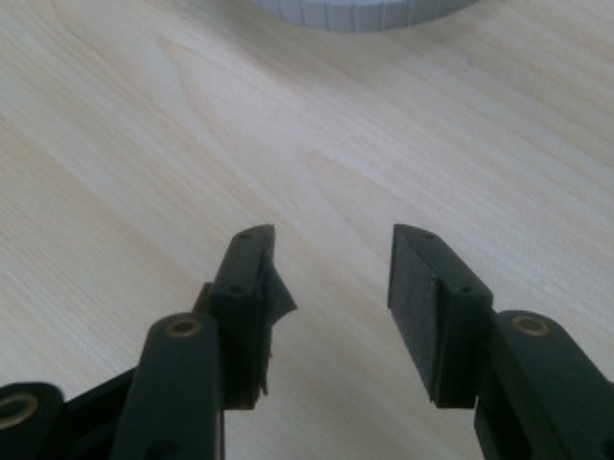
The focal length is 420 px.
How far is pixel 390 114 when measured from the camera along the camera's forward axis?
16.0 centimetres

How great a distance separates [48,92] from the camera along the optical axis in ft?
0.589

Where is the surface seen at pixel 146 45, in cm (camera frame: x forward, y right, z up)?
(17.7, -6.9, 8.0)

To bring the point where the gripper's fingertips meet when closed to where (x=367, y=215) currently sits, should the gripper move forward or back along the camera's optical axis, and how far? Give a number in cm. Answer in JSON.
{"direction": "forward", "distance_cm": 4.2}

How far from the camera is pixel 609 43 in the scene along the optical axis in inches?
6.03

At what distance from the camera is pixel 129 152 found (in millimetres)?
170

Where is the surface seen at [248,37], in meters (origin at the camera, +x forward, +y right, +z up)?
(0.172, -0.024, 0.080)

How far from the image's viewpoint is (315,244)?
156 mm

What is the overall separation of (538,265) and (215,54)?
0.485 feet

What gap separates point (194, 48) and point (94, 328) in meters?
0.121

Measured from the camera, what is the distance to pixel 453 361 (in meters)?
0.073

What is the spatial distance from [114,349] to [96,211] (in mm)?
56

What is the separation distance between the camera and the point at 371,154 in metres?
0.158

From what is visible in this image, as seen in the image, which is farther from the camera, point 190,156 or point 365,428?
point 190,156

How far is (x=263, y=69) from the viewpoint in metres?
0.169

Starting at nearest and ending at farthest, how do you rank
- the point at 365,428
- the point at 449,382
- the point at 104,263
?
the point at 449,382, the point at 365,428, the point at 104,263

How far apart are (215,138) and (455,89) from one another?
94 millimetres

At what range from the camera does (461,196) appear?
152 mm

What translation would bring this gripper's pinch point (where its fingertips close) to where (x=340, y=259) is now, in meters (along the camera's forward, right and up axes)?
(0.041, 0.007, -0.004)

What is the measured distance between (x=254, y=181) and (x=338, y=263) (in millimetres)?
46

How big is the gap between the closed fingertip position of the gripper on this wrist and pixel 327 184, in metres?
0.052

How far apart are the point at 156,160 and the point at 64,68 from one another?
6.4cm

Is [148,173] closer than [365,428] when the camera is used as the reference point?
No

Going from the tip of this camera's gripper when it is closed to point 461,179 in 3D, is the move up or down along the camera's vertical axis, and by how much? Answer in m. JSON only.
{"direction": "up", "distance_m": 0.025}

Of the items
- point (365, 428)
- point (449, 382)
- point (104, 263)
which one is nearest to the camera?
point (449, 382)

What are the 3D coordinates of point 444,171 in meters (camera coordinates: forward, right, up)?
(0.154, 0.050, 0.021)

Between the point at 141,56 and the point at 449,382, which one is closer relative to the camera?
the point at 449,382
